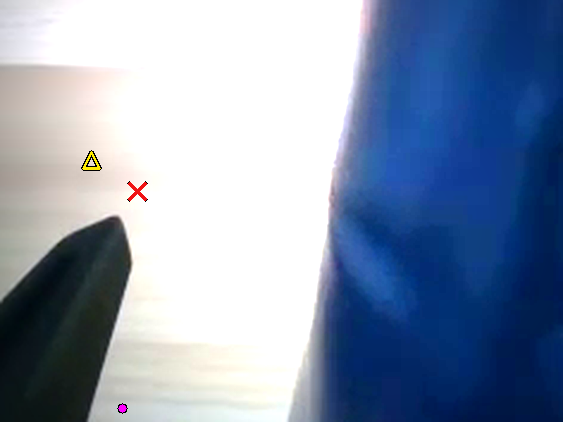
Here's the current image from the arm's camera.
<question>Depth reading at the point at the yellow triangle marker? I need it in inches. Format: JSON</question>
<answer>{"result_in": 14.9}</answer>
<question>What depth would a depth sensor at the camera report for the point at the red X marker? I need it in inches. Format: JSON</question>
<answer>{"result_in": 13.9}</answer>
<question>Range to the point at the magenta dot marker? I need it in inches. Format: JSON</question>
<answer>{"result_in": 9.4}</answer>
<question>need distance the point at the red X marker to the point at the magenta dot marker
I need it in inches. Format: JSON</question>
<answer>{"result_in": 5.2}</answer>
